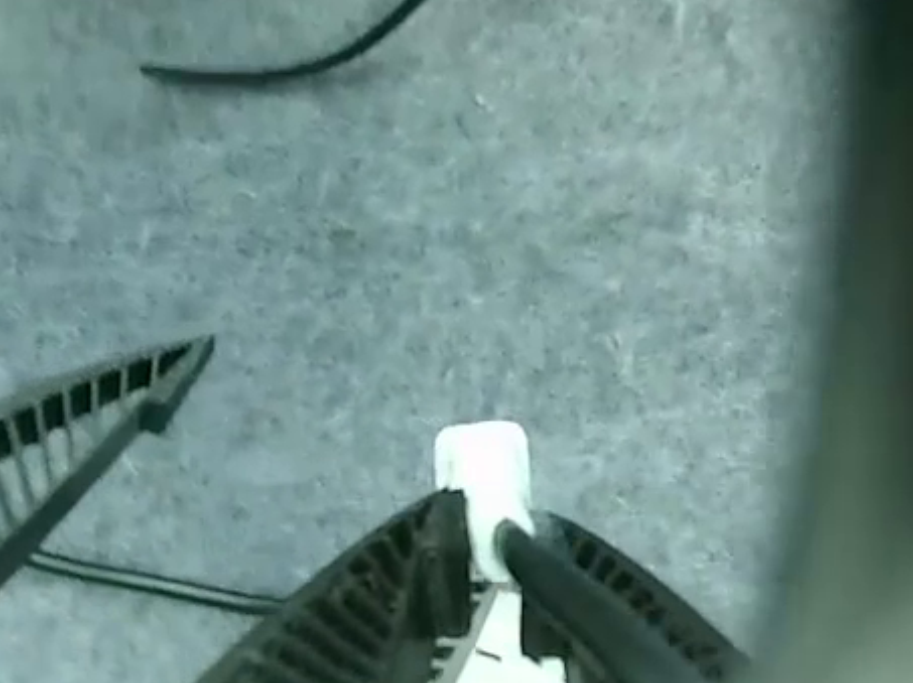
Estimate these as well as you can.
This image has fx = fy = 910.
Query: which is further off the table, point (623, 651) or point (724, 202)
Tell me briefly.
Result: The one that's higher is point (623, 651).
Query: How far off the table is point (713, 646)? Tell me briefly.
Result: Measured up from the table, point (713, 646) is at 11.7 cm.
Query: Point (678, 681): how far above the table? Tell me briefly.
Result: Relative to the table, the height of point (678, 681) is 12.5 cm.
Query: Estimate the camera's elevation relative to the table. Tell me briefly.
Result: The camera is 21.3 cm above the table.
